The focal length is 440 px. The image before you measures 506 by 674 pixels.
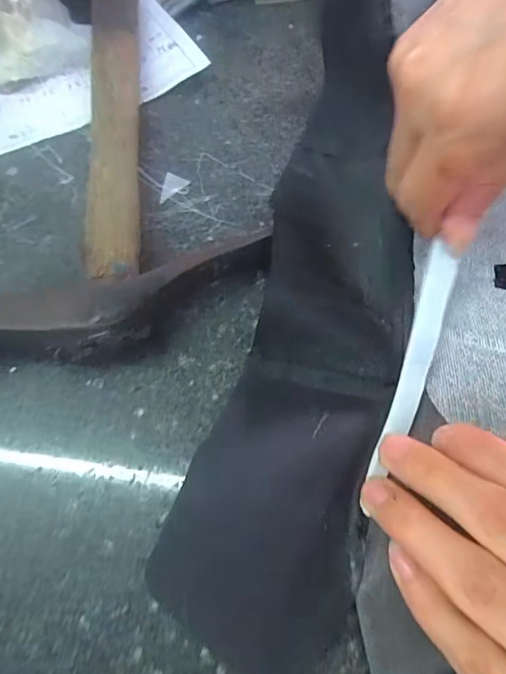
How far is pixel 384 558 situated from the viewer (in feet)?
0.497

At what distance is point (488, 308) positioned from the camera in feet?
0.622

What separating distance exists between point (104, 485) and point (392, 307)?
0.443ft

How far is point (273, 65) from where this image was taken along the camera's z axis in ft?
0.863

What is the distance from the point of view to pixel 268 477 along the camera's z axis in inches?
6.03

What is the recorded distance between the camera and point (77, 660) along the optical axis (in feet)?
0.472

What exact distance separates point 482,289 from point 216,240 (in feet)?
0.407

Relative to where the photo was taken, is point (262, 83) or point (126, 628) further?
point (262, 83)

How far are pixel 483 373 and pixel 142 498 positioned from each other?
14.0cm

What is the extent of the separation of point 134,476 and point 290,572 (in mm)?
65

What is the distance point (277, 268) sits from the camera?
0.560 ft

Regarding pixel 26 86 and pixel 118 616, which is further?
pixel 26 86

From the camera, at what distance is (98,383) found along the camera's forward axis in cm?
18.2

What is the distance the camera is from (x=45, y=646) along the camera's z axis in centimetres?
14.6

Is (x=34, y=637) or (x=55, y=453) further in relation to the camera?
(x=55, y=453)

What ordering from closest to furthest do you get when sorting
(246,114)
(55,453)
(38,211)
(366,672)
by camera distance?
(366,672) → (55,453) → (38,211) → (246,114)

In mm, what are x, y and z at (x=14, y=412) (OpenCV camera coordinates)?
(-93, 29, 176)

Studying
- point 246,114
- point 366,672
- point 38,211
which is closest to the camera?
point 366,672

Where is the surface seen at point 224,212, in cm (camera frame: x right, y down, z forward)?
(-1.4, -6.2, 21.8)

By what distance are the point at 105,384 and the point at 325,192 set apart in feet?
0.454

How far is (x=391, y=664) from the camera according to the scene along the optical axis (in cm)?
14.0

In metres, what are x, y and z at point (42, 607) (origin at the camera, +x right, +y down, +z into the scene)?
(-0.070, 0.089, 0.150)

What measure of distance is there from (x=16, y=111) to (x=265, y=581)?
266 millimetres
